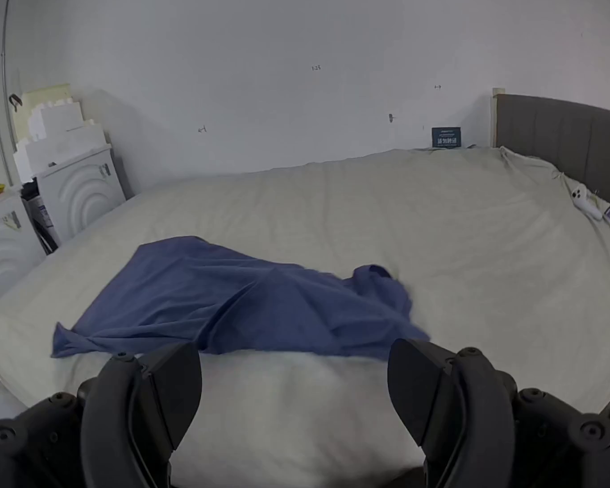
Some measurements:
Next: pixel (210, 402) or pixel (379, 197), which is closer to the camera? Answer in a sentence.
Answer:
Depth-wise, of pixel (210, 402) and pixel (379, 197), the nearer is pixel (210, 402).
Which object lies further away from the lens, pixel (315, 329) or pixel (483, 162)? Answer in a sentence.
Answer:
Of pixel (315, 329) and pixel (483, 162), the more remote from the camera is pixel (483, 162).
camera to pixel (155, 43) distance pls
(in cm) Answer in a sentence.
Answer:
The estimated depth of pixel (155, 43) from the camera is 93.0 cm.
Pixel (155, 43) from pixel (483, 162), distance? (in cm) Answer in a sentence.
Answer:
Pixel (155, 43) and pixel (483, 162) are 171.8 cm apart.
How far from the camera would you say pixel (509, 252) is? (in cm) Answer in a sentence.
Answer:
Pixel (509, 252) is at a depth of 39.2 cm.
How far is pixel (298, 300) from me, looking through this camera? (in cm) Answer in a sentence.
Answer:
Pixel (298, 300) has a depth from the camera of 32.5 cm.
